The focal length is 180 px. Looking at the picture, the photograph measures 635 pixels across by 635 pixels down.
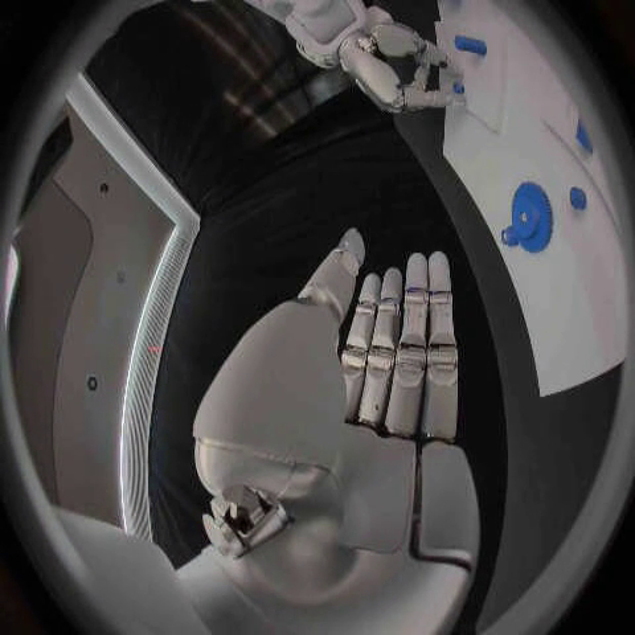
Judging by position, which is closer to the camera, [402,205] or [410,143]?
[410,143]

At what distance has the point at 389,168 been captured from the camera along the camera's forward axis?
0.805 meters

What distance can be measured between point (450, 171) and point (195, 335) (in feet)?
4.429

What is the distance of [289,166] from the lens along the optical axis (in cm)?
117.1

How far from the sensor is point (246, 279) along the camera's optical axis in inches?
37.28

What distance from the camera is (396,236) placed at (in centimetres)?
68.2

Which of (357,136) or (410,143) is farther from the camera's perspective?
(357,136)

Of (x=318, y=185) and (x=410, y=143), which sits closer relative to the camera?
(x=410, y=143)

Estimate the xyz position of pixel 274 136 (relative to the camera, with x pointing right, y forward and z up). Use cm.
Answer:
(-33.9, 107.5, 110.6)

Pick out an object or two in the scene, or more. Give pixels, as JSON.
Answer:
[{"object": "gear", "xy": [528, 213]}]

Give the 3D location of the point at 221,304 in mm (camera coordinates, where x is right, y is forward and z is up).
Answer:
(-580, 975, 65)

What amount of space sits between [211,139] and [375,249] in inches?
57.08

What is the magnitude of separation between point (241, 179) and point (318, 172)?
791 mm

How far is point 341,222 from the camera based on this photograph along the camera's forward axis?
31.84 inches

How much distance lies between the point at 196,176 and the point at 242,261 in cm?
103.0

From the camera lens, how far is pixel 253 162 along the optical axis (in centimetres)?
121.8

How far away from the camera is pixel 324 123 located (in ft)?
3.300

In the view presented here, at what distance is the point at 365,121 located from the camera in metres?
0.927
